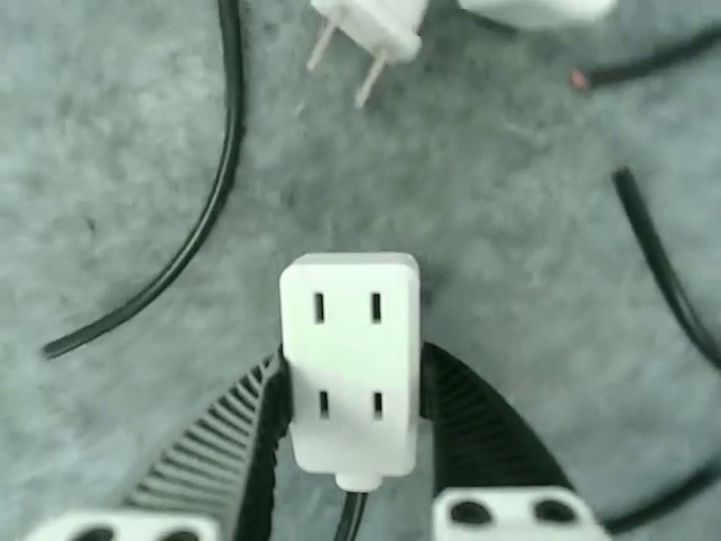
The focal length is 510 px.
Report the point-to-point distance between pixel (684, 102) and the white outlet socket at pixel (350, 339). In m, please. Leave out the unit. 0.102
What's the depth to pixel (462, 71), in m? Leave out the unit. 0.121
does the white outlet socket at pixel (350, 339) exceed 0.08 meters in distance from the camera yes
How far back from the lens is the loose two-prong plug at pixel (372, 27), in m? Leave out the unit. 0.106
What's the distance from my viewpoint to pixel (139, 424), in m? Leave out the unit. 0.136
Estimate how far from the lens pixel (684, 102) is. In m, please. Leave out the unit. 0.127
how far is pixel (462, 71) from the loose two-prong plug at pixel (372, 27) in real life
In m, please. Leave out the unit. 0.026
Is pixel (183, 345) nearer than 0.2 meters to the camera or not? yes
